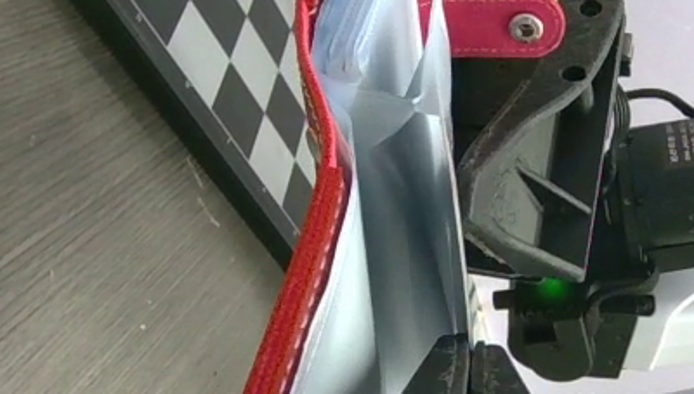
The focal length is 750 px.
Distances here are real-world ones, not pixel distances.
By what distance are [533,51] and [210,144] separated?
0.565ft

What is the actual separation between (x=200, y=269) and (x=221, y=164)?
52mm

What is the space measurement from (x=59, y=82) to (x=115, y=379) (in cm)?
11.6

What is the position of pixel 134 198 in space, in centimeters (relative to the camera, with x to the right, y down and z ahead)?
(-8.8, 0.2, 33.9)

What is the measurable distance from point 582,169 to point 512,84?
41mm

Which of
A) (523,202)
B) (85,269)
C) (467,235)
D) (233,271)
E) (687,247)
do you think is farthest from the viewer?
(233,271)

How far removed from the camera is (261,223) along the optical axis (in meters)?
0.411

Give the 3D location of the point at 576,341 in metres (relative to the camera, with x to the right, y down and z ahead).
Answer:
(0.112, 0.070, 0.351)

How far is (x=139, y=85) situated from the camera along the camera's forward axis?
1.157 feet

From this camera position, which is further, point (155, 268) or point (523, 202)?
point (155, 268)

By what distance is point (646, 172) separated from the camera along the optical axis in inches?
12.28

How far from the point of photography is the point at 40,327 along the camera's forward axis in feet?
0.921

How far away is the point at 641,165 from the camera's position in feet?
1.027

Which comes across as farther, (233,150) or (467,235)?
(233,150)

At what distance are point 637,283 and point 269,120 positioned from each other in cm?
20.9

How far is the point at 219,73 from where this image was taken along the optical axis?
1.242 feet

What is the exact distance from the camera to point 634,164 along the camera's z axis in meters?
0.314

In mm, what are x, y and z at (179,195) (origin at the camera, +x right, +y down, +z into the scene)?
(-75, 0, 368)

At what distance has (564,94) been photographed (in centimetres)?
22.6

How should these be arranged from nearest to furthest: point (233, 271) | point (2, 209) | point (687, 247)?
point (2, 209), point (687, 247), point (233, 271)

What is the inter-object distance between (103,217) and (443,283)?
0.202 meters

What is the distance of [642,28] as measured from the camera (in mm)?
672
